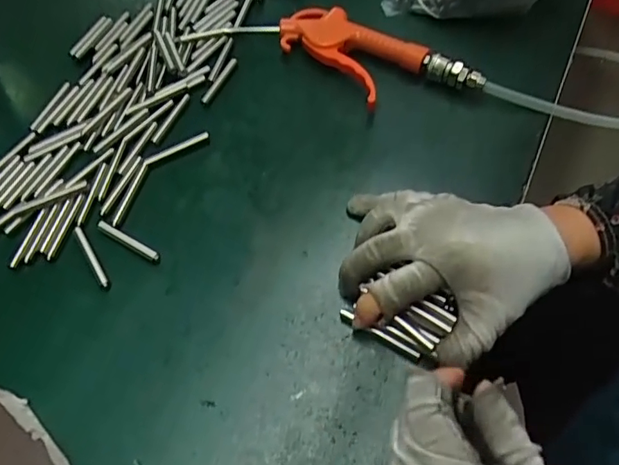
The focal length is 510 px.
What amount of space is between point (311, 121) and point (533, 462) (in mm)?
317

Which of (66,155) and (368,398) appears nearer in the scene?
(368,398)

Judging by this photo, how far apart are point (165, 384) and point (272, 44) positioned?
32.9cm

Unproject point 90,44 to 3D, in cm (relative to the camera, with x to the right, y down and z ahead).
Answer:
(-21.3, -18.2, 49.1)

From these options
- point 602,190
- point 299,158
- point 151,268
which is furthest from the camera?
point 299,158

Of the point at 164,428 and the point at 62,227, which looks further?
the point at 62,227

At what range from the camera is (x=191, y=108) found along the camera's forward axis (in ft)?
1.50

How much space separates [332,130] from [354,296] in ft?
0.56

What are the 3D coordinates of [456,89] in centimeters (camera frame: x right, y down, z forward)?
(12.9, -12.5, 44.6)

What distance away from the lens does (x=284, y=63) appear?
47.1 centimetres

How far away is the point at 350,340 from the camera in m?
0.34

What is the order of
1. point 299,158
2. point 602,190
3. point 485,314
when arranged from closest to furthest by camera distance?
point 485,314
point 602,190
point 299,158

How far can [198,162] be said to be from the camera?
0.42 m

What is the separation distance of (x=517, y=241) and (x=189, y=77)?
31.1cm

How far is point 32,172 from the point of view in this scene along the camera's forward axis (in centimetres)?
42.3

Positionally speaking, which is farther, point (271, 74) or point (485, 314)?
point (271, 74)

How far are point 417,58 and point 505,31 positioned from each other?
16.4 centimetres

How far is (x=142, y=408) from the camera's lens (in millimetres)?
323

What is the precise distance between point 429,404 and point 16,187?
0.36 m

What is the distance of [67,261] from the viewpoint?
37.7 cm

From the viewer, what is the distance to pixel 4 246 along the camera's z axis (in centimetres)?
38.7

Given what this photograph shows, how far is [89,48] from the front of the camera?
1.614ft

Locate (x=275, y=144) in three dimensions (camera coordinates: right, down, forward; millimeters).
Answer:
(-30, -77, 442)
